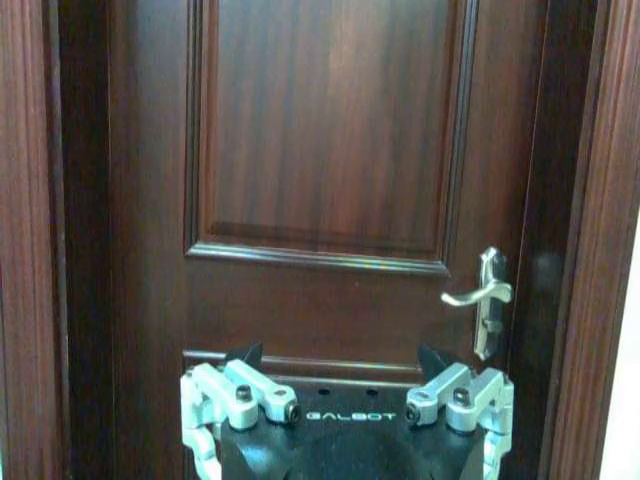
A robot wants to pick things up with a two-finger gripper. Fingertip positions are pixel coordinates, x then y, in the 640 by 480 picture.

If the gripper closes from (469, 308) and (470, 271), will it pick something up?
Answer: Yes

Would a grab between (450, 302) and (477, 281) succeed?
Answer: No

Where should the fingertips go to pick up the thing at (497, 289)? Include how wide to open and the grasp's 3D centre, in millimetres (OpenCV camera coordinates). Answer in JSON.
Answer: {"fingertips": [[459, 272], [480, 309]], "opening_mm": 60, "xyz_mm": [237, 58, 520]}

